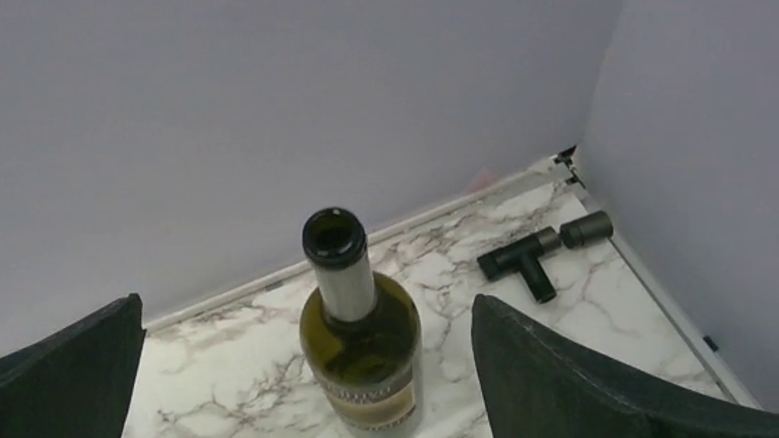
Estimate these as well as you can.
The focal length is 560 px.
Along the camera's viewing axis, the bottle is 29.9 cm out.
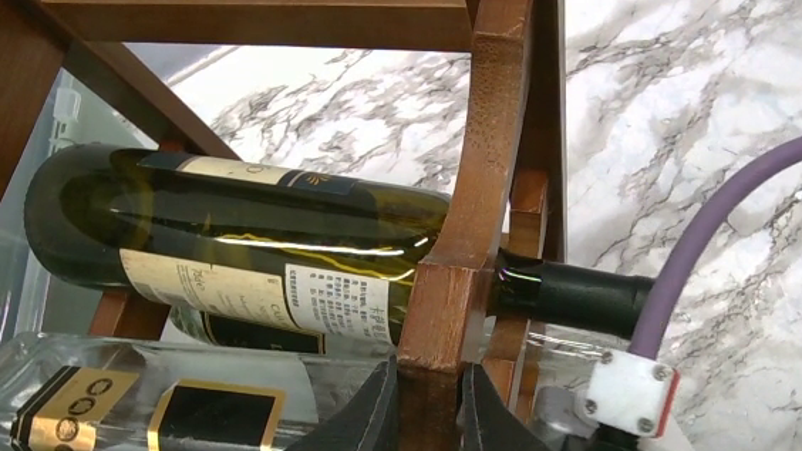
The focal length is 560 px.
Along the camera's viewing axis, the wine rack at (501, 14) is 15.9 cm out.
